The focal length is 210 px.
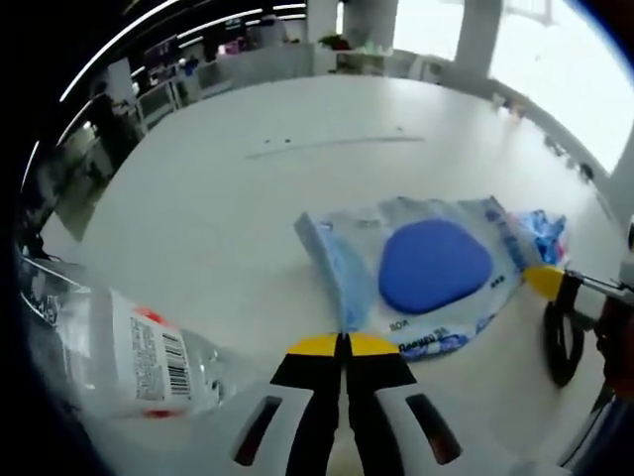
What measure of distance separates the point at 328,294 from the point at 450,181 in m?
0.224

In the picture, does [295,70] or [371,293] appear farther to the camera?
[295,70]

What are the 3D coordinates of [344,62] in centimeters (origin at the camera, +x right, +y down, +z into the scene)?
(13.9, -390.2, 327.4)

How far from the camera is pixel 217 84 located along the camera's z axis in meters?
1.403

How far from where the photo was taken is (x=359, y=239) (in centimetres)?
16.2

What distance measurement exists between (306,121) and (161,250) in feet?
1.046

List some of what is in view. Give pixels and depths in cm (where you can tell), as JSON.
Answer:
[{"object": "clear plastic bottle", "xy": [119, 346]}, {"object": "wet-wipe pack", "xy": [415, 274], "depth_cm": 15.3}, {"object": "white desk", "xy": [227, 188], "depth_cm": 23.1}]

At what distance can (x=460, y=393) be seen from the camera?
0.114 metres

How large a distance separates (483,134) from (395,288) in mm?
528

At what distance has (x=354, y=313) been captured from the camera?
132mm

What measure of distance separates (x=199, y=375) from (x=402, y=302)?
0.442 ft

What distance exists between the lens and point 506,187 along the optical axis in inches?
10.36

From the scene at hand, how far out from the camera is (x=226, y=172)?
0.252 metres

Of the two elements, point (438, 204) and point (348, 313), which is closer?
point (348, 313)

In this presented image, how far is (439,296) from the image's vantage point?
140 mm

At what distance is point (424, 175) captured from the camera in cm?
25.5

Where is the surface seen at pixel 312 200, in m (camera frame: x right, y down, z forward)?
(-0.027, -0.046, 0.219)

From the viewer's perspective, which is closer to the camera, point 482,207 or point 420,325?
point 420,325
